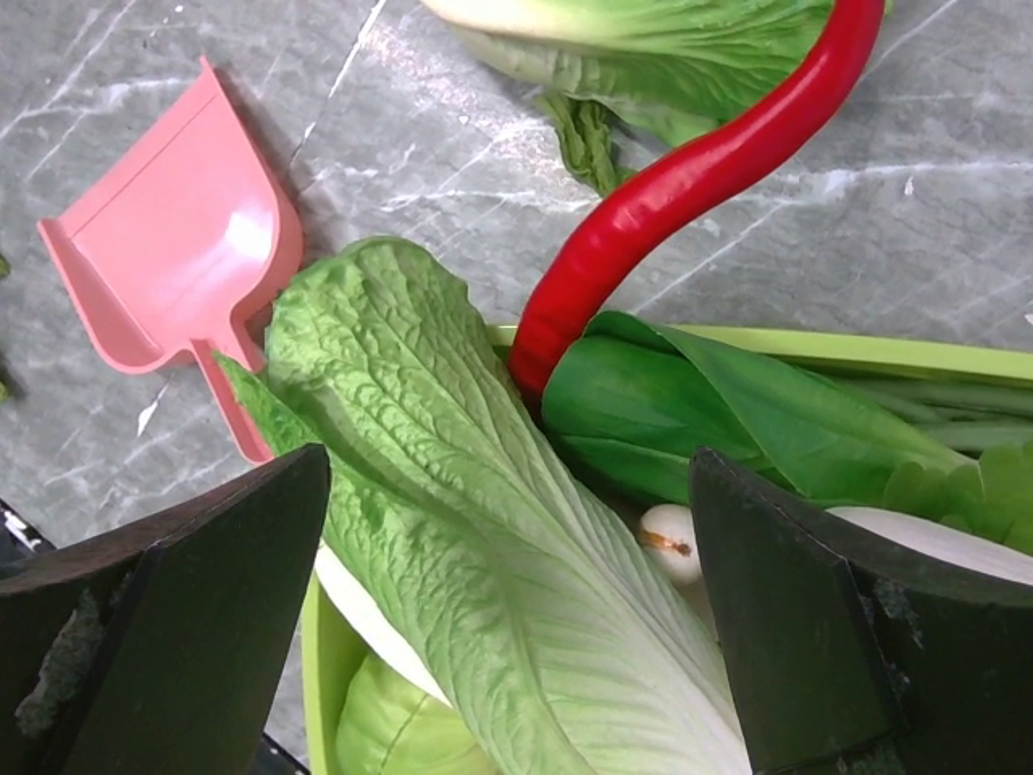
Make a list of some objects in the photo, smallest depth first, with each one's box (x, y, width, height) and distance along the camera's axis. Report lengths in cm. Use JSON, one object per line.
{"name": "red chili pepper", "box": [508, 0, 377, 410], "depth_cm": 16.2}
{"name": "green napa cabbage", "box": [221, 237, 530, 538], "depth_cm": 17.5}
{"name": "dark green leafy vegetable", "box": [542, 312, 430, 193], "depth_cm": 20.7}
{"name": "white radish", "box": [315, 546, 135, 161], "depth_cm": 24.1}
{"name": "green napa cabbage", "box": [421, 0, 413, 147], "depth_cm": 24.3}
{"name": "green plastic bin", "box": [302, 326, 731, 449], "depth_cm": 28.1}
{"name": "dark green leafy vegetable", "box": [536, 90, 98, 107], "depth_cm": 29.4}
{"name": "pink plastic dustpan", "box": [39, 60, 264, 402], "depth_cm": 35.4}

